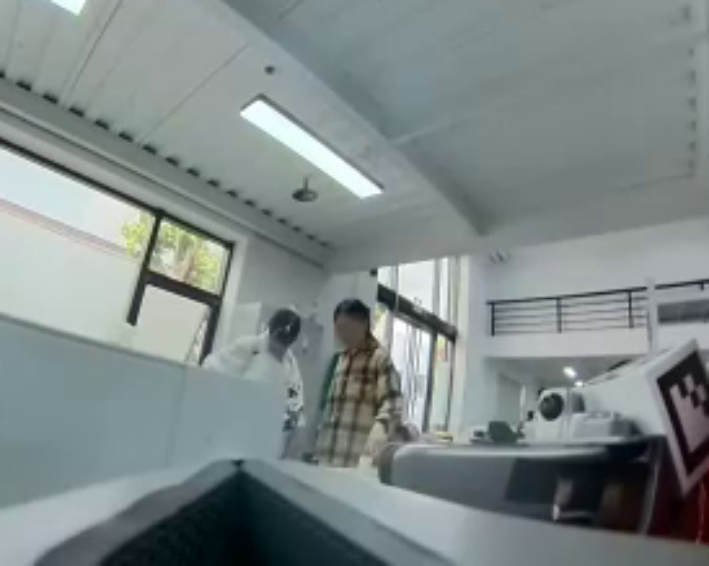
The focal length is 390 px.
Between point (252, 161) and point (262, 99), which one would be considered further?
point (252, 161)

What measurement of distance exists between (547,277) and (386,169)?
4.82 metres

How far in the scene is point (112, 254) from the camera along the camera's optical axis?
9.770 feet

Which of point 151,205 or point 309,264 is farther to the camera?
point 309,264

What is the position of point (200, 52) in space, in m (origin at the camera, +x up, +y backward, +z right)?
(1.414, -2.016, -0.856)

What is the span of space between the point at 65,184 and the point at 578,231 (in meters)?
4.46

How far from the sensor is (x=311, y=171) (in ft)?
10.85

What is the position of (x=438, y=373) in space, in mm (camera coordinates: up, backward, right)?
(-1470, -6553, 1402)

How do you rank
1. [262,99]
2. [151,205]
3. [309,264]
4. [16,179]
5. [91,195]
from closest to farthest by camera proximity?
1. [262,99]
2. [16,179]
3. [91,195]
4. [151,205]
5. [309,264]

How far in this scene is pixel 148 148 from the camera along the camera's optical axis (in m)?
2.95

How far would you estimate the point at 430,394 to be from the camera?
6467 millimetres

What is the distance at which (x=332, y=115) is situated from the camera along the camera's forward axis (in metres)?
2.58

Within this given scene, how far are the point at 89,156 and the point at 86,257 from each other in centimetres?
88.3

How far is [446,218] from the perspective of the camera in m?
3.90

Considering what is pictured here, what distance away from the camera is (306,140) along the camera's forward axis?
2.26 metres

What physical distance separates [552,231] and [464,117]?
60.68 inches

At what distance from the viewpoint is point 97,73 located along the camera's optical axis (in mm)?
2074

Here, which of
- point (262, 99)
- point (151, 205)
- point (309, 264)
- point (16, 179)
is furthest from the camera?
point (309, 264)

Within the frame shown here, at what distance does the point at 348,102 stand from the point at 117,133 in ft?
6.58

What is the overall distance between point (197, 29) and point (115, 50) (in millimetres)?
612

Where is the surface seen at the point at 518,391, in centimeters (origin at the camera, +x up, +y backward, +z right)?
(-209.6, -774.9, 327.7)

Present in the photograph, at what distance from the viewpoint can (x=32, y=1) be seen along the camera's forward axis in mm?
1433
